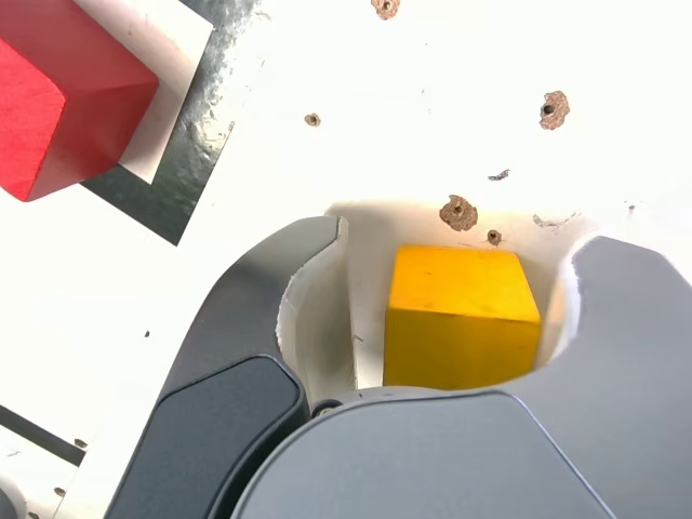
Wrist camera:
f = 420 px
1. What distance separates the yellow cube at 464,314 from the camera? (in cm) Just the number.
10.7
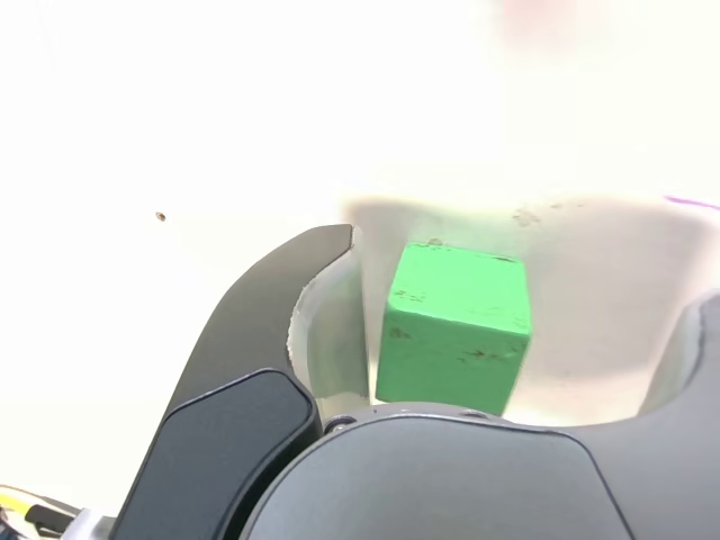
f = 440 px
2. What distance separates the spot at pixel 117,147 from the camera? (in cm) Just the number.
16.6
